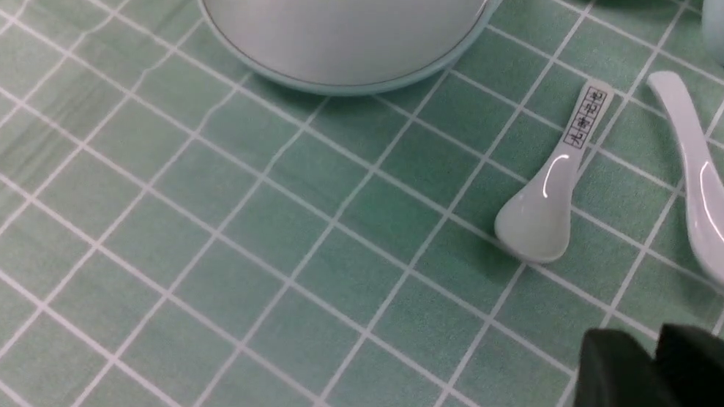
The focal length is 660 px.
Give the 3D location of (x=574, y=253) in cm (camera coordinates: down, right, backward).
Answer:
(2.7, 11.2, -34.6)

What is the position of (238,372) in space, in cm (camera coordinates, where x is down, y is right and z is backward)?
(8.3, -6.0, -33.0)

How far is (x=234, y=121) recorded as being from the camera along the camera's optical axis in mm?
386

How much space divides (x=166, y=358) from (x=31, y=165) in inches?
5.45

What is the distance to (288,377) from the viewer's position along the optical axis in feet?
1.075

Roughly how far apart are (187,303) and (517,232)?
0.172m

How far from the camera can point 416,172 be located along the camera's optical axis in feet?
1.208

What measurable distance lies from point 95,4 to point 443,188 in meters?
0.246

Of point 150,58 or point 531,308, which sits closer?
point 531,308

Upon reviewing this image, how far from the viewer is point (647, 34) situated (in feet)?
1.300

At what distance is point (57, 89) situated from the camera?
40.0cm

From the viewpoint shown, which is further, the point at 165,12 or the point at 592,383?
the point at 165,12

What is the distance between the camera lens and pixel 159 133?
386 millimetres

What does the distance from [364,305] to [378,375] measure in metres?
0.036

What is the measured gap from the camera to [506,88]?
0.386 m

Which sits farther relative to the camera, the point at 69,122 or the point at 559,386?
the point at 69,122

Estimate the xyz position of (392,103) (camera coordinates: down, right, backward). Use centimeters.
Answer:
(-5.8, 1.8, -38.6)

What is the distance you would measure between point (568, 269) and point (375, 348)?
0.357 feet

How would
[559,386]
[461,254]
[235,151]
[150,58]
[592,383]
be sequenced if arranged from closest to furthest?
1. [592,383]
2. [559,386]
3. [461,254]
4. [235,151]
5. [150,58]

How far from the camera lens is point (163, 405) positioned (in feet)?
1.068

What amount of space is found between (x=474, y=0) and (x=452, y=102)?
63mm

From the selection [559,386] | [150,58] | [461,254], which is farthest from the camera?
[150,58]

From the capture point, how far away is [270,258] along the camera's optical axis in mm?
352
